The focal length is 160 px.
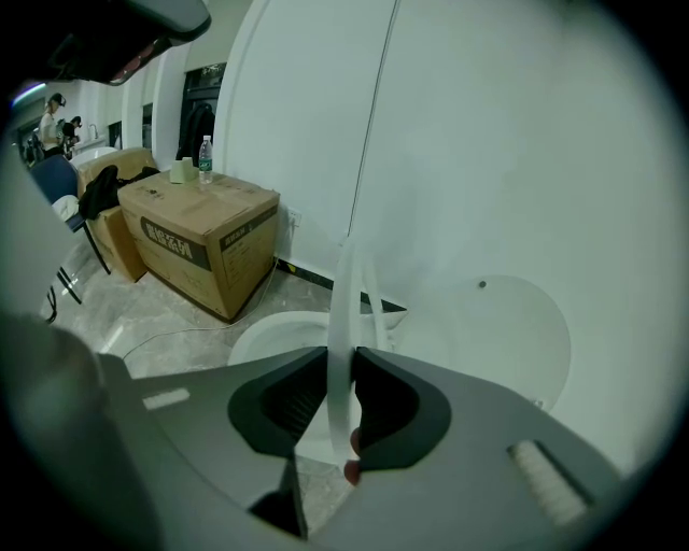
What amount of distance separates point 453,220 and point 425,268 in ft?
1.01

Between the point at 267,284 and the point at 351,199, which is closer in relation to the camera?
the point at 351,199

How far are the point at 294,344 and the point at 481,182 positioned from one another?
39.36 inches

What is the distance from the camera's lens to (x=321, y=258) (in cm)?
99.9

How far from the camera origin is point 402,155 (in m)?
0.58

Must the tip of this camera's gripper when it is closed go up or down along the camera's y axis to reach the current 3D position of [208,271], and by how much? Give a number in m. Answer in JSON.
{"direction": "up", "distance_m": 0.055}

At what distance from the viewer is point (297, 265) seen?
104.0cm

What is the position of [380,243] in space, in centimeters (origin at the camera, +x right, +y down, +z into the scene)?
(19.1, -15.4, 85.4)

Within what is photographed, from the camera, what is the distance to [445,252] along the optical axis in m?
0.79

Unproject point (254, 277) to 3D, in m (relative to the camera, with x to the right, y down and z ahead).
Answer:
(-0.480, 0.025, 0.801)

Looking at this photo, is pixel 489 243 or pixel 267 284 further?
pixel 267 284

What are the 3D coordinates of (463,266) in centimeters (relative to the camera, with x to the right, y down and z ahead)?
(58.3, -3.0, 69.8)

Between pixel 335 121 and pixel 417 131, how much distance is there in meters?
0.34

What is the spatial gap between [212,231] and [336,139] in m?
0.61

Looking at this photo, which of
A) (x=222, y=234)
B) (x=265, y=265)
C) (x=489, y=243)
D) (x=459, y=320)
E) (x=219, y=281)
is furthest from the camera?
(x=265, y=265)

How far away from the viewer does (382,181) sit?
0.66 metres

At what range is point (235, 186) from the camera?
62.2 cm

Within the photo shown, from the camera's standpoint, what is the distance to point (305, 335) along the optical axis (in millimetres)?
484

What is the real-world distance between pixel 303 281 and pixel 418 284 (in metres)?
0.75

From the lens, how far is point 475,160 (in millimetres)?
502

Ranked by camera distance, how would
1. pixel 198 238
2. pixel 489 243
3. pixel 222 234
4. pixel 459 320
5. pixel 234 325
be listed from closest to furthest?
1. pixel 459 320
2. pixel 198 238
3. pixel 222 234
4. pixel 489 243
5. pixel 234 325

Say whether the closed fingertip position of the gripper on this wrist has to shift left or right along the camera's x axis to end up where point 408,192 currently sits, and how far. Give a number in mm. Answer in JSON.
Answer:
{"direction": "right", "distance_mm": 295}

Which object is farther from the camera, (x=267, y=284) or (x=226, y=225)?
(x=267, y=284)

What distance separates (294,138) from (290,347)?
2.836 feet

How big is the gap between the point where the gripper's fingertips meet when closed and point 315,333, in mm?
418

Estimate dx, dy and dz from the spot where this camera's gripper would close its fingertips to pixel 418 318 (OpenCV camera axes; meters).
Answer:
(0.205, 0.070, 0.302)

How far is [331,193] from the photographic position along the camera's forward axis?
74.5 cm
